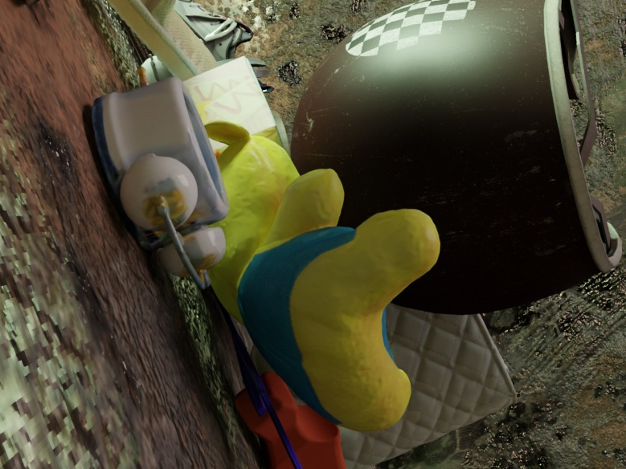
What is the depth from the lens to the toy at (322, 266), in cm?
44.7
